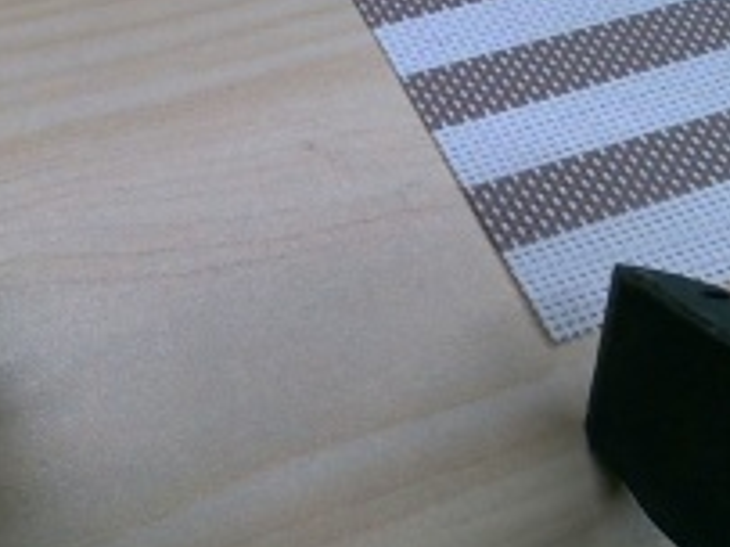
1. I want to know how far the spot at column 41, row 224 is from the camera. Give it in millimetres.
About 108 mm
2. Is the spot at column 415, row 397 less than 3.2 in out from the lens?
No
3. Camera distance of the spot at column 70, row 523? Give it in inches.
About 3.6 in
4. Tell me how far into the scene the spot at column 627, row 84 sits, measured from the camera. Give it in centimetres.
About 13.9 cm
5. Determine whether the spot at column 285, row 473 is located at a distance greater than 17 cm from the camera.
No
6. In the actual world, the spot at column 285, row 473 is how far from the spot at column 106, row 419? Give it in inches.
About 1.0 in
